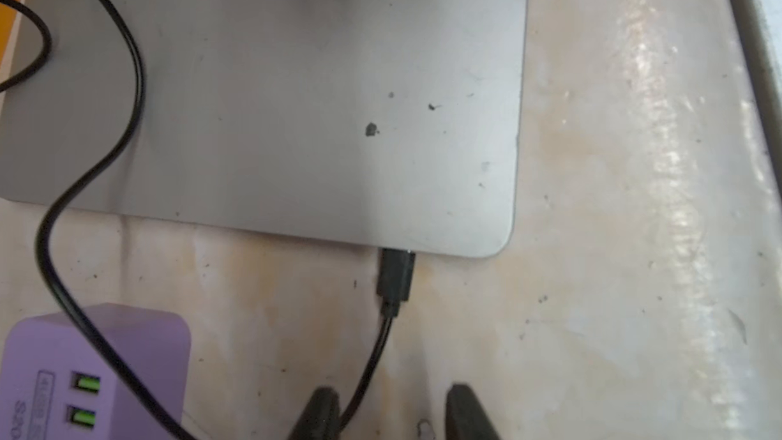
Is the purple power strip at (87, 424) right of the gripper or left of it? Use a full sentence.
To center on the purple power strip at (87, 424), the arm must translate left.
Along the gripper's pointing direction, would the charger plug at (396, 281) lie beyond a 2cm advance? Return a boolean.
True
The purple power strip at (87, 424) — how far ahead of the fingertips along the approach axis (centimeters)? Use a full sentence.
To be level with the purple power strip at (87, 424), the gripper must still advance 2.2cm.
